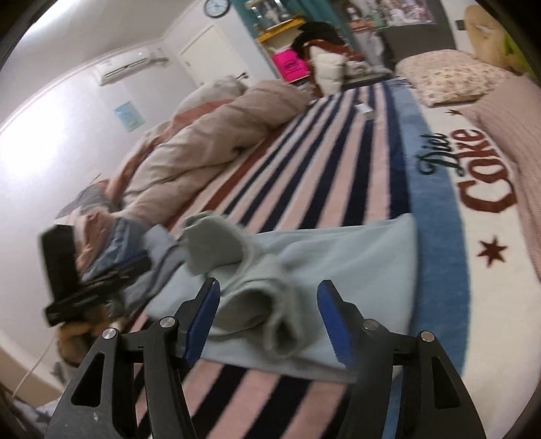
Taking depth into account, what's the distance between the spot at (149, 341) and the pants near (338, 257)? Report lengths in centimeters. Digits only.

18.9

Taking depth into account, what's the distance between the spot at (169, 80) and the spot at (260, 179)? Report lengths in centimeters. Digits only.

314.7

Taking depth into account, what's the distance between the spot at (322, 379) and the spot at (303, 94)? Report lengths in centimeters. Digits only.

93.9

Taking depth into account, what's the distance between the spot at (275, 375) and the spot at (249, 388)? Report lengths in centimeters. Digits only.

3.1

